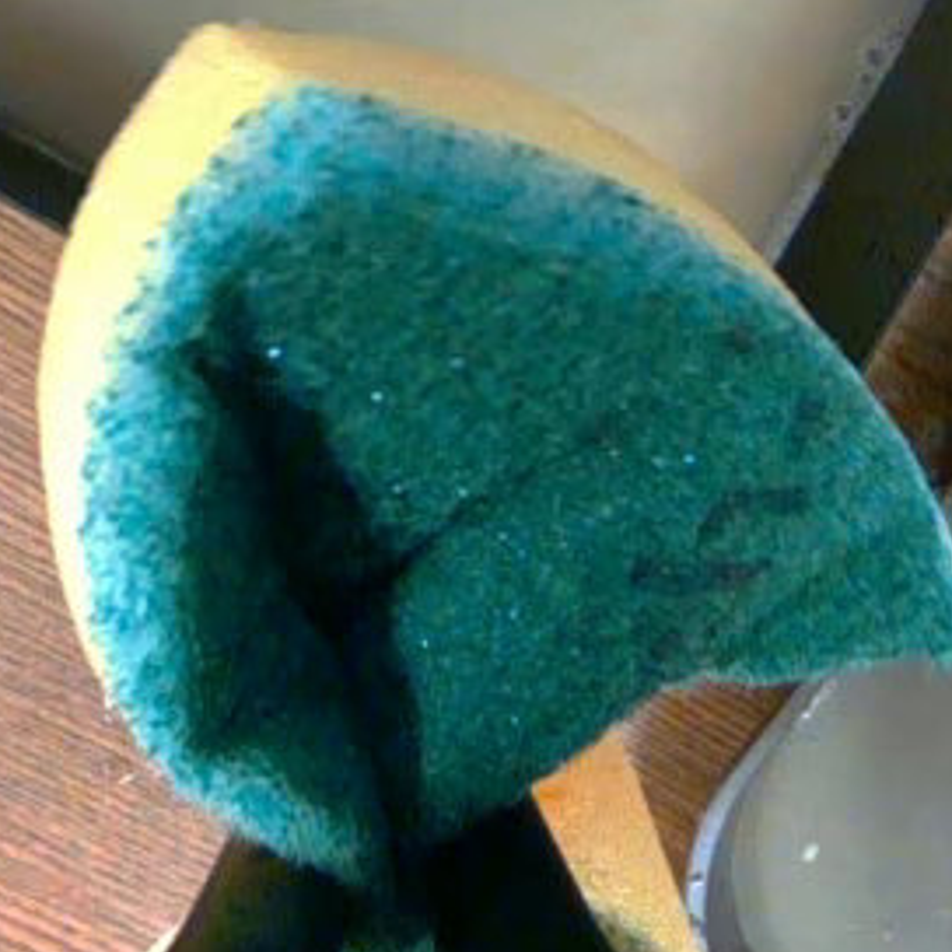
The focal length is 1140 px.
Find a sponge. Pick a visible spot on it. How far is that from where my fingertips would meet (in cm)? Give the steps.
Where the fingertips would meet: at (390, 774), depth ≈ 9.5 cm
Sponge: at (481, 474), depth ≈ 7.2 cm
Ahead = object depth - fingertip depth = 7.2 - 9.5 = -2.3 cm
Right of the fingertips ≈ 0.6 cm
Down from the fingertips ≈ -2.7 cm
Distance = √(ahead² + right² + down²) = √((-2.3)² + 0.6² + (-2.7)²) = 3.6 cm
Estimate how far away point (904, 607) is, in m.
0.08
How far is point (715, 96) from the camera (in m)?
0.20
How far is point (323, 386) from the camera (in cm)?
6.8
